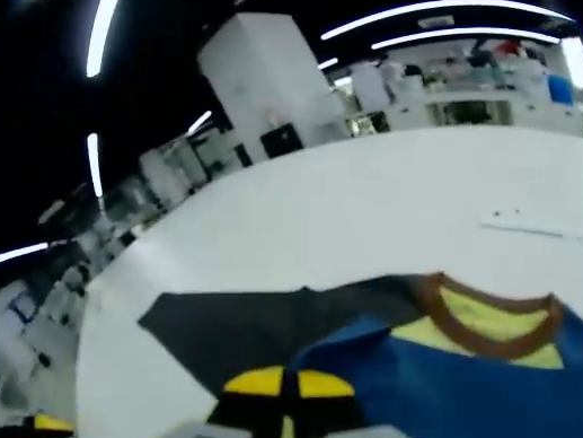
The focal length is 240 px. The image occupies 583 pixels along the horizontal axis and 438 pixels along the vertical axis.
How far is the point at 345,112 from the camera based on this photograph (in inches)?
86.96

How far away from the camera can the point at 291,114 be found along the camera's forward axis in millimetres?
2330

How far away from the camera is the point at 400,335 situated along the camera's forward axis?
0.16 meters

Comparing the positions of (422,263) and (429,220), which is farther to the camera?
(429,220)

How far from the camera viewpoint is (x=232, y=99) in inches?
102.10

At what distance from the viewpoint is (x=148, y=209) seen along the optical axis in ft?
15.10

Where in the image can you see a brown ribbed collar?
(488,316)

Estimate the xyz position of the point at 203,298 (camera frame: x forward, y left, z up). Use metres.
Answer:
(0.339, 0.139, -0.122)

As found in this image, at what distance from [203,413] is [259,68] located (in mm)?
2753

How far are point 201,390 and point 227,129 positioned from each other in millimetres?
3150

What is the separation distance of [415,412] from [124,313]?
588 millimetres

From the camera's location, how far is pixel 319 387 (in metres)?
0.08

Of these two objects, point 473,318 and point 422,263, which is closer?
point 473,318

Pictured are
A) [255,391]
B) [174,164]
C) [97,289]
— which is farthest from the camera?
[174,164]

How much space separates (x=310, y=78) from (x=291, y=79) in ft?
1.09

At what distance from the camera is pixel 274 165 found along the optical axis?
113.7 centimetres

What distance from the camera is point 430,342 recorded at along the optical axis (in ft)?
0.46

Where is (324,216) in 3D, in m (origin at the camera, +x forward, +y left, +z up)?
(0.418, -0.058, 0.005)
